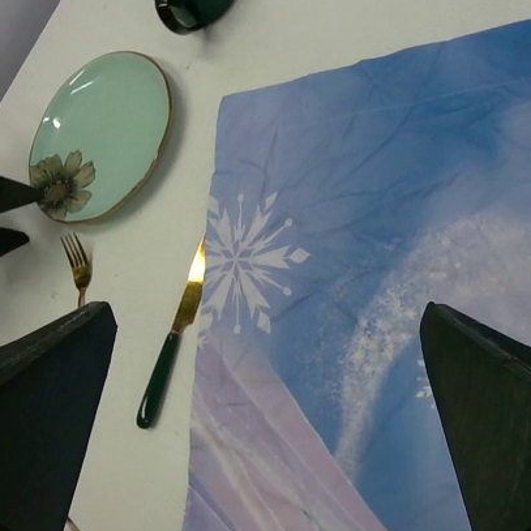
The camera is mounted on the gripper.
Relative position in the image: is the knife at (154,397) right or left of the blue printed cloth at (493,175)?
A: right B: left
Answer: B
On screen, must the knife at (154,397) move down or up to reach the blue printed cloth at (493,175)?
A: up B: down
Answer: A
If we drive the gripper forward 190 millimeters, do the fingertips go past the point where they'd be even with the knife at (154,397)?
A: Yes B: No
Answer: A
